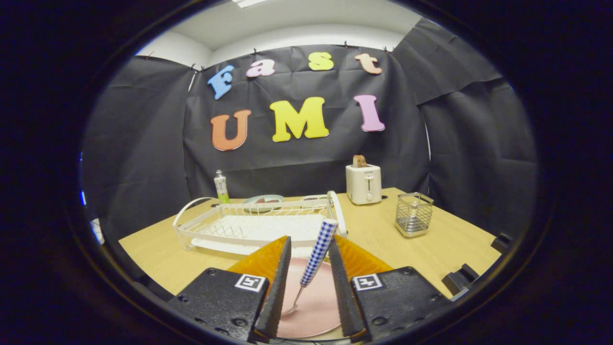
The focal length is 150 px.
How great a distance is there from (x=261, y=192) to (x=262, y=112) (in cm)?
58.3

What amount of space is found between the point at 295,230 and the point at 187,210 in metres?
0.633

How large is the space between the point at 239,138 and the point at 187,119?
0.559 m

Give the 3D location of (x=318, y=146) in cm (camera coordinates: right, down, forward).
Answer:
(4.3, -19.8, 89.9)

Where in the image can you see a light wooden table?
[446, 245]

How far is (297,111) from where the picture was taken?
88.3cm

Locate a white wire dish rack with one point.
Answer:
[254, 224]

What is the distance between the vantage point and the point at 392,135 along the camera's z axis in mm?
873

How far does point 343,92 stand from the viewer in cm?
87.0

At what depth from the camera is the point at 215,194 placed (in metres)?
0.910

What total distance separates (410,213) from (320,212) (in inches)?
12.33

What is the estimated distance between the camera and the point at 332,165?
0.902 m

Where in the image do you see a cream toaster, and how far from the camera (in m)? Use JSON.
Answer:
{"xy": [364, 183], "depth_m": 0.563}

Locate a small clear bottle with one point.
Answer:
(221, 187)

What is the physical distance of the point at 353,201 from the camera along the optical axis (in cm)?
60.2

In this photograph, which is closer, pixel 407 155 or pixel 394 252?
pixel 394 252

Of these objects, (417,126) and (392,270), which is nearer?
(392,270)

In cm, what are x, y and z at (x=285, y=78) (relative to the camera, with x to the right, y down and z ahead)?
(-17.9, -77.4, 85.3)

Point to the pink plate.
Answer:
[315,306]

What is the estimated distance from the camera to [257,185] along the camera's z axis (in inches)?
35.88

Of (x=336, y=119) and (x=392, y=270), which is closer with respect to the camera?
(x=392, y=270)

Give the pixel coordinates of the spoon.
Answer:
[311,268]

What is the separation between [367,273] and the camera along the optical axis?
0.071 metres
